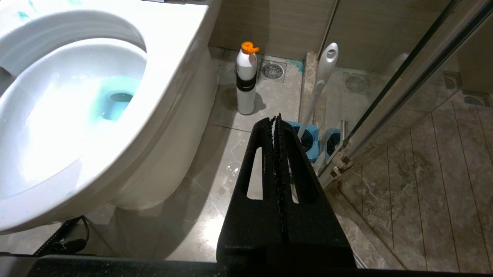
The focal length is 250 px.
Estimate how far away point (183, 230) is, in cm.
67.9
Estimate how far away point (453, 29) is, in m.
0.207
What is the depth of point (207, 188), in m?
0.738
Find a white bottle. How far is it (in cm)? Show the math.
Pixel: (247, 57)
Opposite edges: (236, 77), (256, 78)
Apparent span = sqrt((256 - 236)^2 + (78 - 77)^2) = 20 px
True span ≈ 5.7 cm
Distance from the camera = focal length * true span / apparent span = 250 * 5.7 / 20 = 71.2 cm
